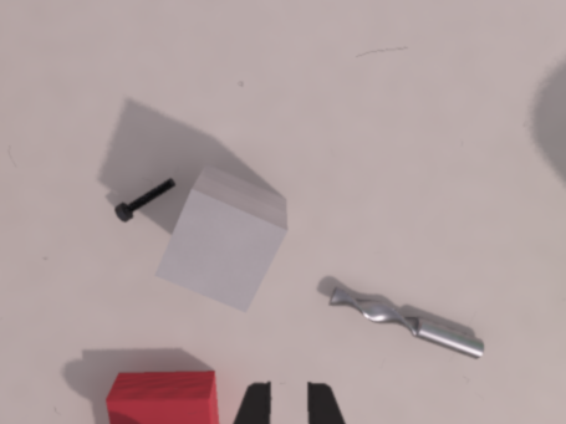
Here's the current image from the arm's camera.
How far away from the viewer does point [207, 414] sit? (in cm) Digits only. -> 26.3
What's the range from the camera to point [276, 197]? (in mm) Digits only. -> 244
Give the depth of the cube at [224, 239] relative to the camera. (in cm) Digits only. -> 20.8
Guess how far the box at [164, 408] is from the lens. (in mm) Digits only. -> 262
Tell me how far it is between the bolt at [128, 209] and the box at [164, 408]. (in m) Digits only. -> 0.108
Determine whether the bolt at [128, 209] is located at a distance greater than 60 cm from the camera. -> no
